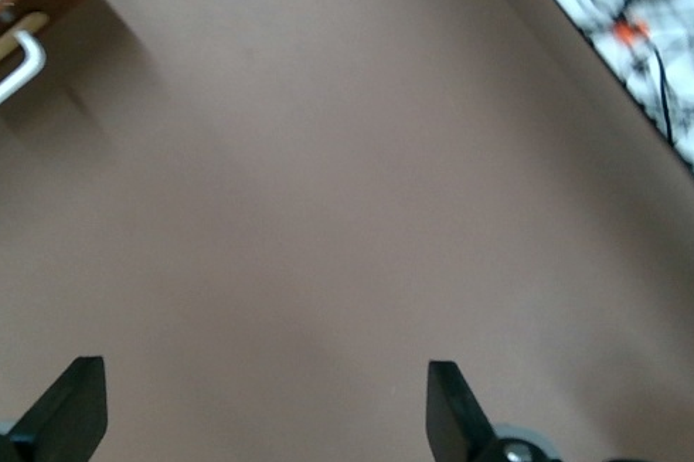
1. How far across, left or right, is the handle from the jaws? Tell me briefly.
Just about 8.5 inches to the left.
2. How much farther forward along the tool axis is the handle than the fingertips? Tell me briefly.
12.3 inches more.
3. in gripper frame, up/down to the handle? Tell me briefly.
4.8 inches up.
